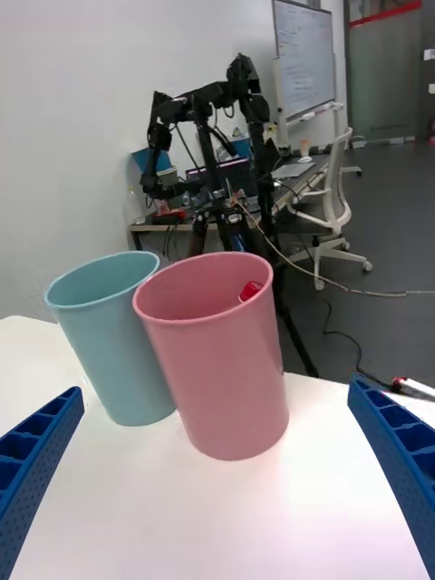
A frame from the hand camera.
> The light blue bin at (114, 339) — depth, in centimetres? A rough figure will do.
It's roughly 46cm from the lens.
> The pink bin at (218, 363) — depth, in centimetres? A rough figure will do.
It's roughly 37cm from the lens.
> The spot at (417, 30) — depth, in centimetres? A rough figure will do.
It's roughly 496cm from the lens.
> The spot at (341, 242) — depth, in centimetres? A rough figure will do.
It's roughly 274cm from the lens.
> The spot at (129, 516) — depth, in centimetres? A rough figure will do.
It's roughly 41cm from the lens.
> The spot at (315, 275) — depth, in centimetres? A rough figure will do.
It's roughly 239cm from the lens.
